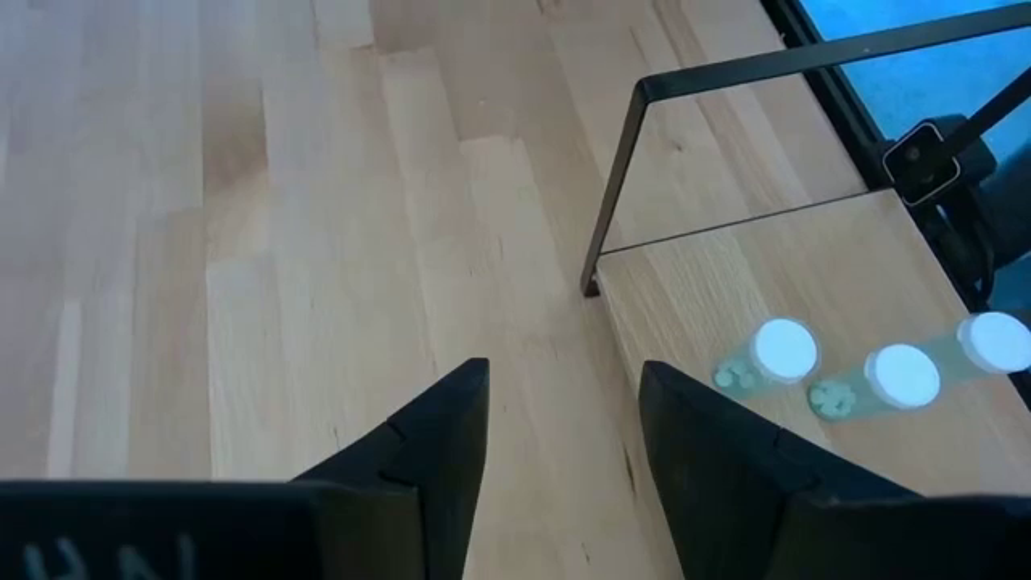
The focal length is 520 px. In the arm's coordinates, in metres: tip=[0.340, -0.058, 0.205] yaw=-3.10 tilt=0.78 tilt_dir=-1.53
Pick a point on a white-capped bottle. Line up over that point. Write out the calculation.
White-capped bottle: at (986, 348)
Where the gripper would land: (540, 482)
Error right in the image ≈ 0.192 m
Error up in the image ≈ 0.044 m
Image right, in the arm's axes = (cos(yaw), sin(yaw)) = (cos(-3.10), sin(-3.10)) = (-0.999, -0.042)
Image up, in the arm's axes = (-sin(yaw), cos(yaw)) = (0.042, -0.999)
Move = error right × image right + error up × image up = 0.192 × (-0.999, -0.042) + 0.044 × (0.042, -0.999) = (-0.190, -0.052) m
Goal = tip + move = (0.340, -0.058) + (-0.190, -0.052) = (0.150, -0.110) m
Length of the move = √((-0.190)² + (-0.052)²) = 0.197 m
Lined up before the move (within 0.02 m)? 0.197 ≥ 0.02, so no
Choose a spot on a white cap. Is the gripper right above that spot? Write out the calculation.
White cap: at (899, 369)
Where the gripper would land: (540, 482)
Error right in the image ≈ 0.152 m
Error up in the image ≈ 0.035 m
Image right, in the arm's axes = (cos(yaw), sin(yaw)) = (cos(-3.10), sin(-3.10)) = (-0.999, -0.042)
Image up, in the arm's axes = (-sin(yaw), cos(yaw)) = (0.042, -0.999)
Move = error right × image right + error up × image up = 0.152 × (-0.999, -0.042) + 0.035 × (0.042, -0.999) = (-0.150, -0.041) m
Goal = tip + move = (0.340, -0.058) + (-0.150, -0.041) = (0.190, -0.099) m
Length of the move = √((-0.150)² + (-0.041)²) = 0.156 m
Lined up (within 0.02 m)? 0.156 ≥ 0.02, so no
